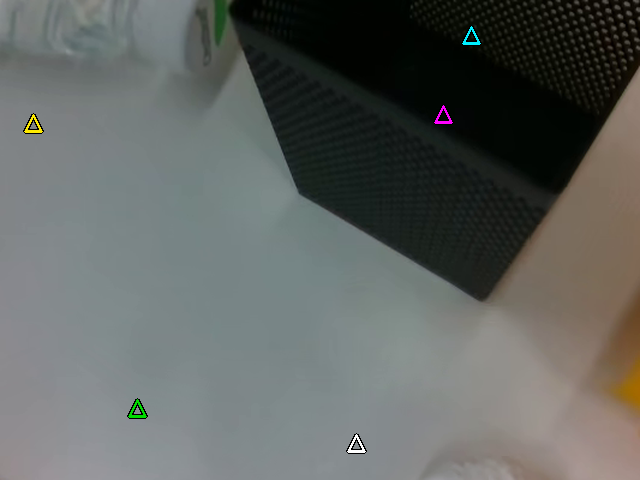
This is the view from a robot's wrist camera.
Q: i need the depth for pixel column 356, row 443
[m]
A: 0.222 metres
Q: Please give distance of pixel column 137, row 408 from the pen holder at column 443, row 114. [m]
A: 0.139 metres
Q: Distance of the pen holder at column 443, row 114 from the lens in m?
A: 0.245 metres
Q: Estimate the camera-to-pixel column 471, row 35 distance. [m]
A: 0.235 metres
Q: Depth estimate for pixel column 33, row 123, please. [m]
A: 0.260 metres
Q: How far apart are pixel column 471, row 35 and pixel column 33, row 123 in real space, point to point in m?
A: 0.154 metres
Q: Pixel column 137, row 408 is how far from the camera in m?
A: 0.230 metres
